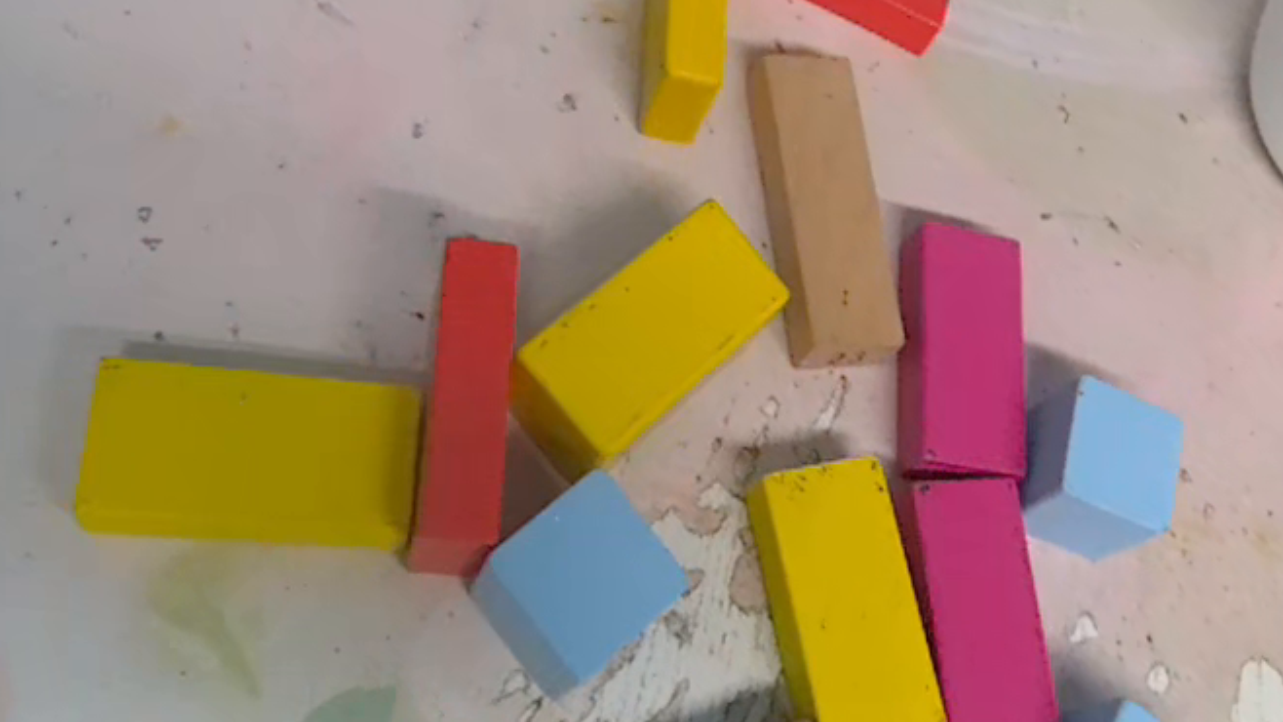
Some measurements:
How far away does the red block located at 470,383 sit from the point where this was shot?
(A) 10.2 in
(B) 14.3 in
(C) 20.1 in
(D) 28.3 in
A
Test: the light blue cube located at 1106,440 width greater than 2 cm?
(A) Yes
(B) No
A
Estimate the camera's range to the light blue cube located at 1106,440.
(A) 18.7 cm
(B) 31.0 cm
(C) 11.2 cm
B
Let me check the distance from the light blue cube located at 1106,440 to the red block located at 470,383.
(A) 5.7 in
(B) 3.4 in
A
